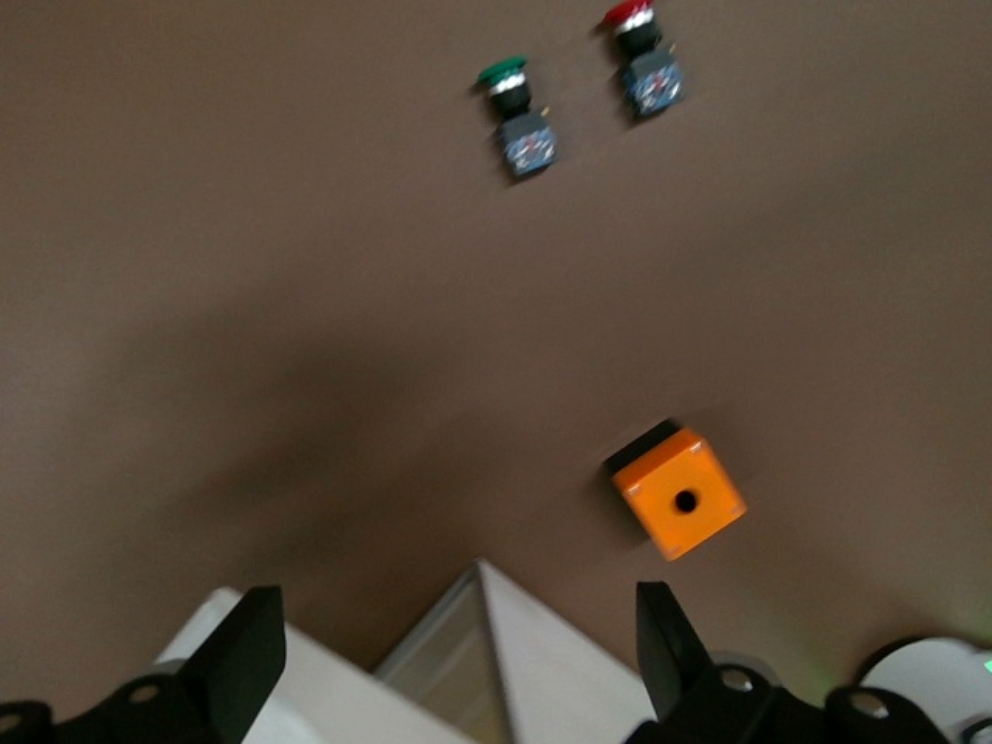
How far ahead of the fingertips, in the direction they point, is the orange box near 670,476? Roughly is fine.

302 mm

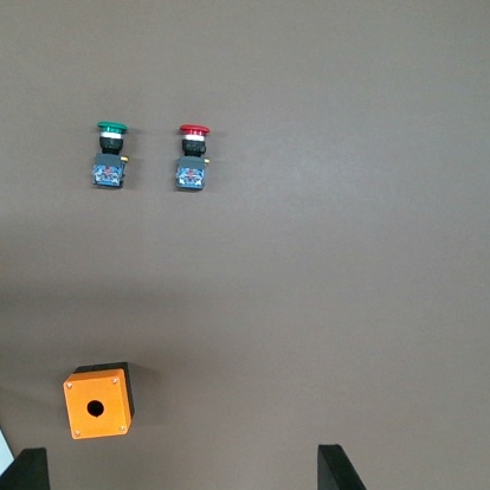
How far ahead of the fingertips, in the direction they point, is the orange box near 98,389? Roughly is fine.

406 mm

